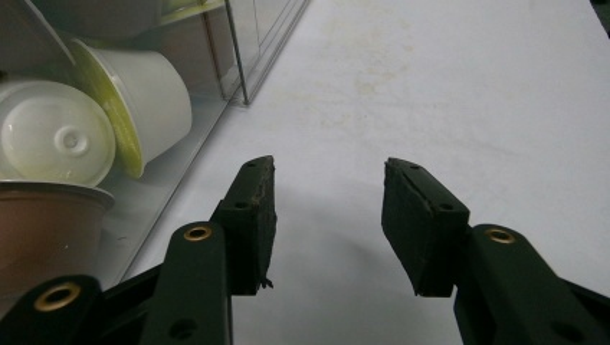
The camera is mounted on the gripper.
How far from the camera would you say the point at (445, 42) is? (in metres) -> The point at (445, 42) appears at a camera distance of 0.203m.
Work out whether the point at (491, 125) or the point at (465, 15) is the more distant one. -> Depth comparison of the point at (491, 125) and the point at (465, 15): the farther is the point at (465, 15).
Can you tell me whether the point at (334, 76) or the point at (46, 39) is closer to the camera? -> Of the point at (334, 76) and the point at (46, 39), the lower depth value goes to the point at (46, 39).
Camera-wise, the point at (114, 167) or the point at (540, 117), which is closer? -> In the comparison between the point at (114, 167) and the point at (540, 117), the closer to the camera is the point at (114, 167).
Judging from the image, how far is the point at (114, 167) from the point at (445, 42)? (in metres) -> The distance separating the point at (114, 167) and the point at (445, 42) is roughly 0.204m.
